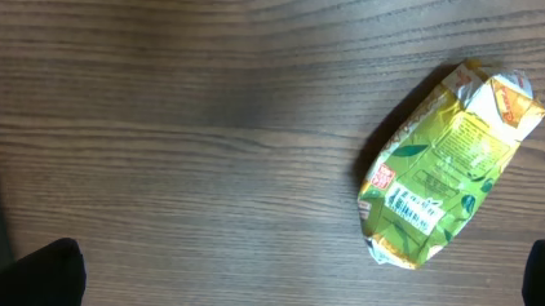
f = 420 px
The green packet @ (443, 159): still ahead of the fingertips after they advance 20 cm in the direction they face?
No.

To center the gripper on the green packet @ (443, 159), go left or right?
Right.

